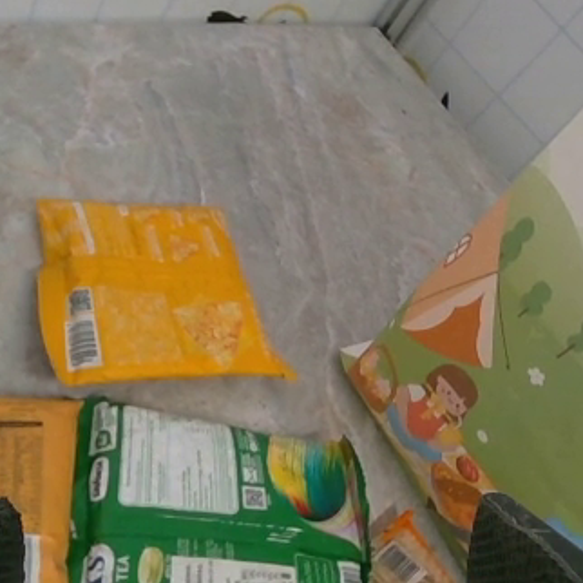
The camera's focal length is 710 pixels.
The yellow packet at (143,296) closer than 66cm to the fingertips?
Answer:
yes
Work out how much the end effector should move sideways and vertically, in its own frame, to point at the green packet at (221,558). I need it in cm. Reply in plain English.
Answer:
Shift 0.9cm left and 18.4cm down.
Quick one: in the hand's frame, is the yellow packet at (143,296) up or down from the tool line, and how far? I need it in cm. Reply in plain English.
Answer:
It's 11.4cm down.
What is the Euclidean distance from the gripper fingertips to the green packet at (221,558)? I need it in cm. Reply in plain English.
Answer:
About 24.5cm.
